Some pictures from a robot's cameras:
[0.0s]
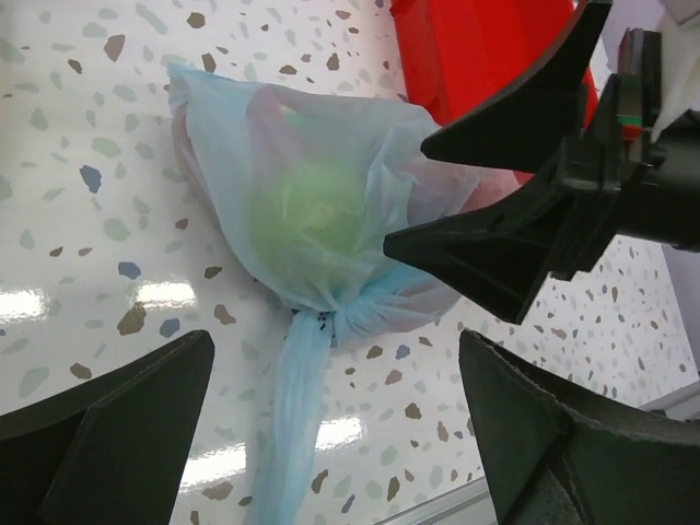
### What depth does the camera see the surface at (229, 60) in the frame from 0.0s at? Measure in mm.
392

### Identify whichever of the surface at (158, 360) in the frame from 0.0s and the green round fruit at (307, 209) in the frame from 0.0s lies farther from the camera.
green round fruit at (307, 209) in the frame from 0.0s

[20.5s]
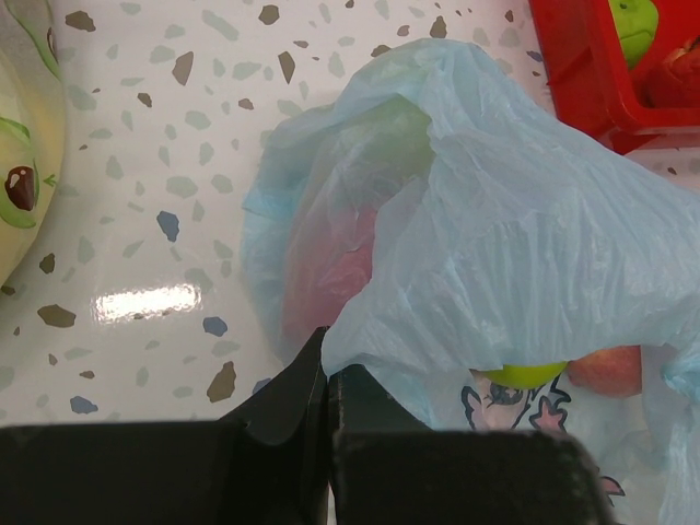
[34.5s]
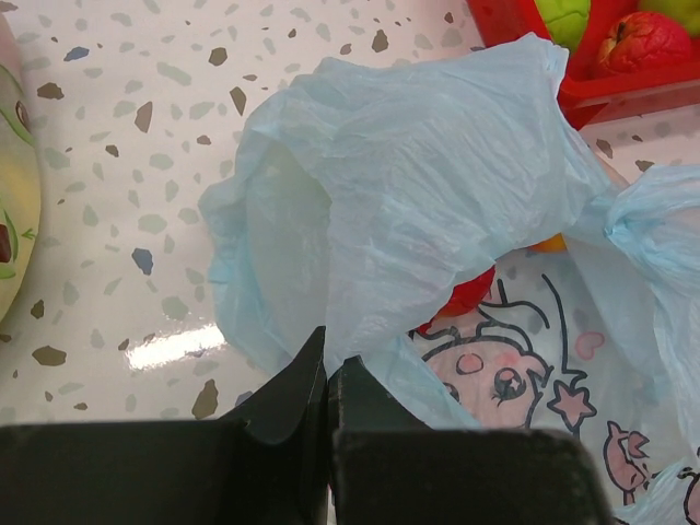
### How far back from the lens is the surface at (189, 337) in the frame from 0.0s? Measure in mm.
133

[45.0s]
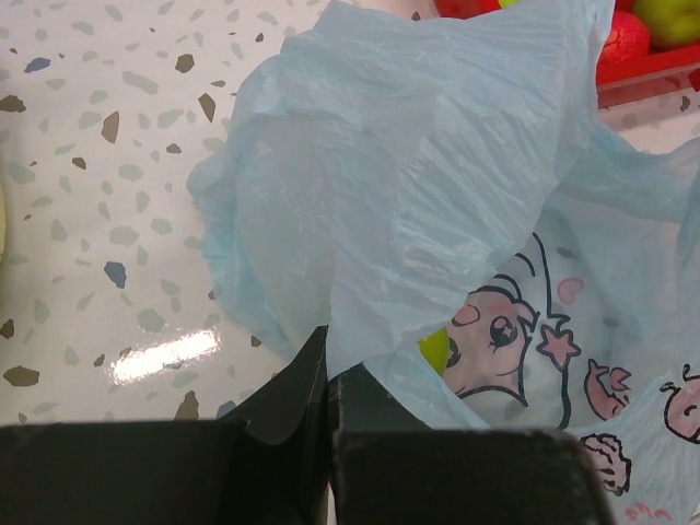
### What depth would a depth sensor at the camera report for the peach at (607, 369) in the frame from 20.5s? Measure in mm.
268

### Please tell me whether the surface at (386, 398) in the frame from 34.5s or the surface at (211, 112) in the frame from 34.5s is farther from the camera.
surface at (211, 112) in the frame from 34.5s

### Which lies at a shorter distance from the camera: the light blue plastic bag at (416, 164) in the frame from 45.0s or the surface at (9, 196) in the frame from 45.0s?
light blue plastic bag at (416, 164) in the frame from 45.0s

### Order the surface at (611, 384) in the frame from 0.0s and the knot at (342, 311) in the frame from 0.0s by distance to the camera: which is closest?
knot at (342, 311) in the frame from 0.0s

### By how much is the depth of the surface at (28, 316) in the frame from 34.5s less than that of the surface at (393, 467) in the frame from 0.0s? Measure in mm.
99

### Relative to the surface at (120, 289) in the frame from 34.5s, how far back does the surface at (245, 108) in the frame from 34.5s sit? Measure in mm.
48

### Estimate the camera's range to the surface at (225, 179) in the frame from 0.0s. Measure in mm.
270

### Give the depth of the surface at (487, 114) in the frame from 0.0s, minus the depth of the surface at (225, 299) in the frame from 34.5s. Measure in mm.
-60

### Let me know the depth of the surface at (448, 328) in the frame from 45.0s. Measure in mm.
317

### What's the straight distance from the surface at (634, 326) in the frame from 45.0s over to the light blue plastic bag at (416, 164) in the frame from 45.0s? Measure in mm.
275

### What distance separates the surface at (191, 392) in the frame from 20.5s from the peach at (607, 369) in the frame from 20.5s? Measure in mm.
261

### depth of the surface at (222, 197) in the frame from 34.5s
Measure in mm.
297

